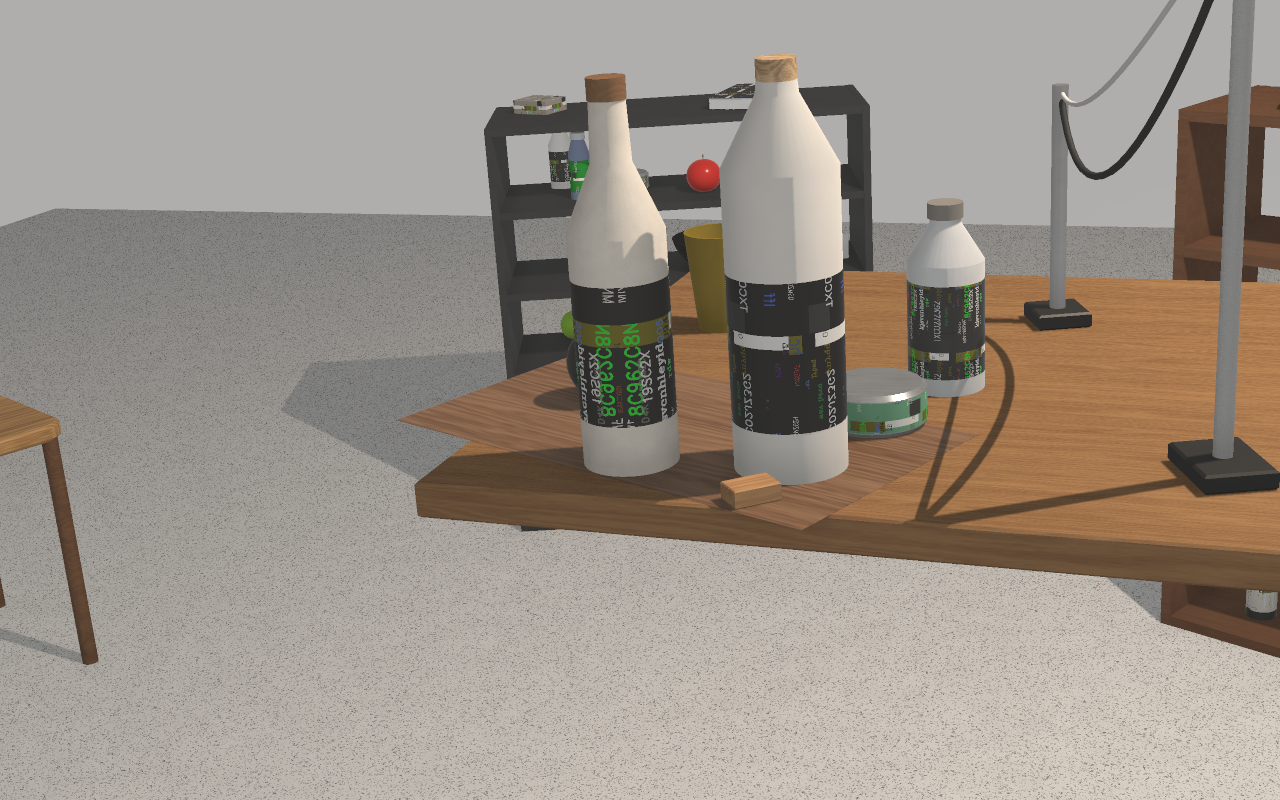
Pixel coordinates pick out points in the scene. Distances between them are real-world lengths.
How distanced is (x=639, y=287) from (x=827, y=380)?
15.5 centimetres

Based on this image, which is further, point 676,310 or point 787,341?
point 676,310

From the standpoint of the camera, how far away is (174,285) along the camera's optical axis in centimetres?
580.8

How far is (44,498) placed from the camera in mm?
3906

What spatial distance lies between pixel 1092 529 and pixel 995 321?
0.51m

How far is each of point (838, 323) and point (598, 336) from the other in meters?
0.18

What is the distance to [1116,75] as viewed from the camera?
1.39m

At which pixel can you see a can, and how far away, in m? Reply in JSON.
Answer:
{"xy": [885, 402], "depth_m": 1.338}

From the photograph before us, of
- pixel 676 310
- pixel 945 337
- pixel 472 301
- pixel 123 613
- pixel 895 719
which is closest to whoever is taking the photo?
pixel 945 337

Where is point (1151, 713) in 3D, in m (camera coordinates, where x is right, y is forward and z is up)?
(0.803, 2.664, -0.492)

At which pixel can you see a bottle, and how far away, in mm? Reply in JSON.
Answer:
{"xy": [784, 286], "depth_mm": 1219}

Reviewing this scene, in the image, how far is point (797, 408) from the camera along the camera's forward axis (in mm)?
1249

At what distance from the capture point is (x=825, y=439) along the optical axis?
1.26 metres

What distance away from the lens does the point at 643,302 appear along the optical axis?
126.7cm

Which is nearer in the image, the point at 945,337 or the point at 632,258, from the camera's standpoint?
the point at 632,258

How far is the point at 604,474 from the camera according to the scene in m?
1.31

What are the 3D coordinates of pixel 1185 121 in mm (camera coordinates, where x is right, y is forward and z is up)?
(859, 2671, 438)

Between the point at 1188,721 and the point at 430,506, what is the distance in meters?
1.71

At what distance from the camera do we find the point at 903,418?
4.417 ft
